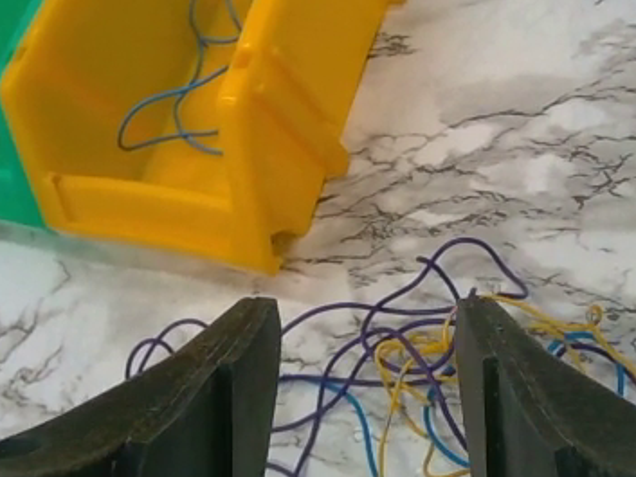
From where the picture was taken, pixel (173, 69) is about 35.2 cm away.
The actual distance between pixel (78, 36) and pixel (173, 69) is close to 5.5 cm.
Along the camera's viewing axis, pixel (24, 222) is 33.2 cm out.
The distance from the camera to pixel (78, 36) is 30.7 cm.
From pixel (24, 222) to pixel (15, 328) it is 5.6 cm.
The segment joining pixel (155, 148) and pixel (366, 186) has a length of 11.5 cm.
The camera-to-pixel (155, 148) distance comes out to 34.6 cm.
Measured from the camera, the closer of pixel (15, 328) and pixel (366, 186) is pixel (366, 186).
